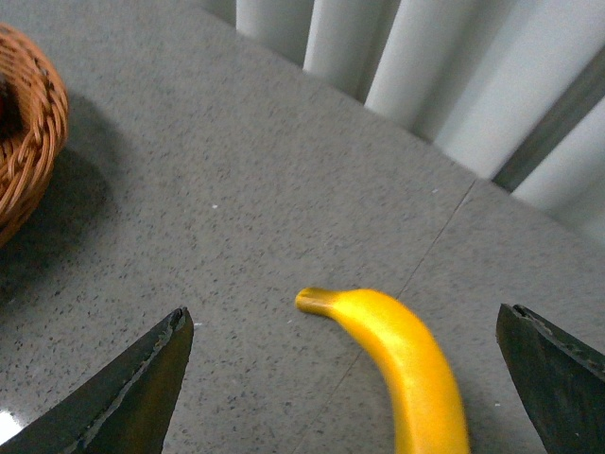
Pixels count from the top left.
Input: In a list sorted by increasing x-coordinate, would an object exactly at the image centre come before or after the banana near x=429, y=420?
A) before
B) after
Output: A
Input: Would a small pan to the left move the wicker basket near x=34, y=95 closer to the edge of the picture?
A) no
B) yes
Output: A
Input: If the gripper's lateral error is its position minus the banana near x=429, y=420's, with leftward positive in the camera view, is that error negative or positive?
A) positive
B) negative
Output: A
